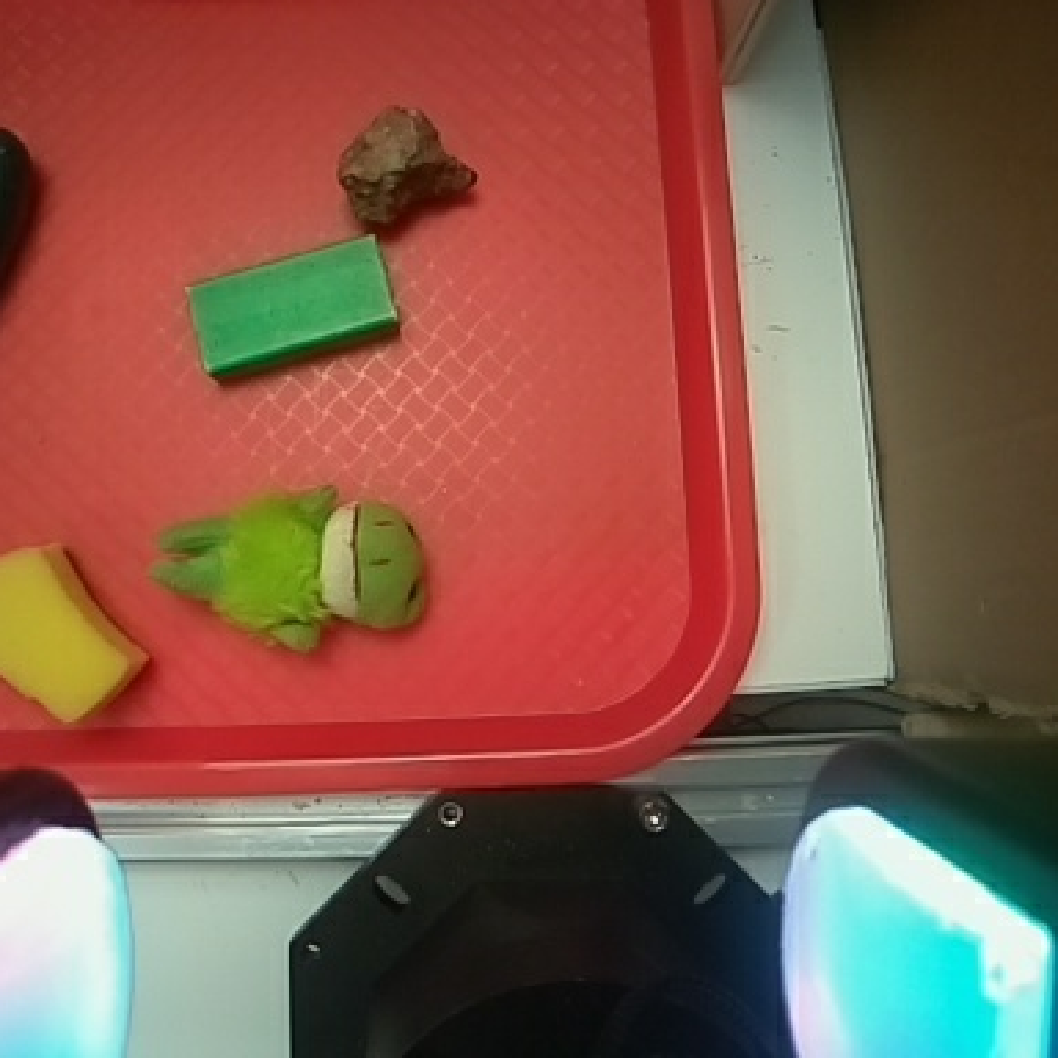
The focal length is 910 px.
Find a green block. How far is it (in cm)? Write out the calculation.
Position in the image: (296, 309)
Edge pixels: (197, 336), (388, 283)
Span in the image = √((388 − 197)² + (336 − 283)²) = 198 px
Real span ≈ 6.1 cm
Depth = focal length × real span / span in the image = 910 × 6.1 / 198 = 28.0 cm
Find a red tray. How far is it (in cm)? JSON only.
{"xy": [703, 378], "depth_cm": 28.5}
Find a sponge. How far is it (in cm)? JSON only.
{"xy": [37, 632], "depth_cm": 26.9}
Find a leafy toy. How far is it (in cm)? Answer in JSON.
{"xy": [301, 563], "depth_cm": 26.0}
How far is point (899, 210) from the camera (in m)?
0.27
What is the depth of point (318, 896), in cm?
28.4
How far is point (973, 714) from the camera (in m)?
0.24
